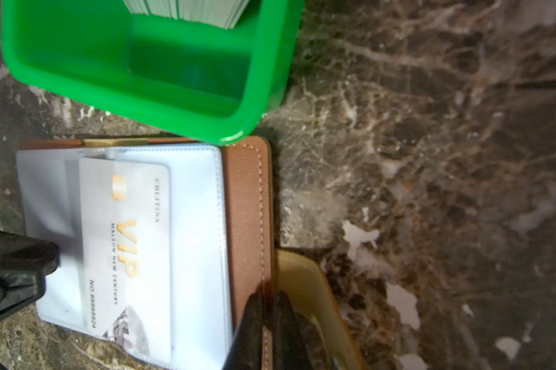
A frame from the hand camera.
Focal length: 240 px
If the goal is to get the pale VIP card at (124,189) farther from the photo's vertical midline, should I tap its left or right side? Right.
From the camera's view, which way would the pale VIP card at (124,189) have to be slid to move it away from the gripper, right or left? Left.
